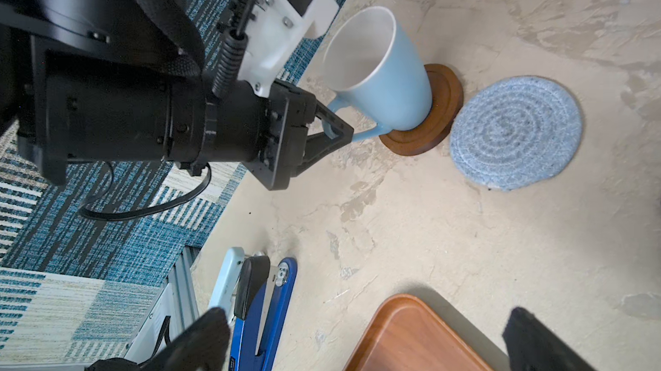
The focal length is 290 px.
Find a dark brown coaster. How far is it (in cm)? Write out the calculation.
Pixel: (443, 102)
Opposite edges: (400, 155), (454, 72)
Size in the image = √((454 − 400)² + (155 − 72)²) = 99 px
True size ≈ 10.4 cm
Depth = focal length × true size / size in the image = 290 × 10.4 / 99 = 30.5 cm
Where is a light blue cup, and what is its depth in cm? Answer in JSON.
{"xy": [378, 75], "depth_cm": 24.7}
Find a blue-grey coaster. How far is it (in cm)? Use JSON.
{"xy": [515, 134], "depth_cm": 25.1}
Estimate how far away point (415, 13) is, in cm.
42.2
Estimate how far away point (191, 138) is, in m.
0.169
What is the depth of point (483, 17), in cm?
33.4
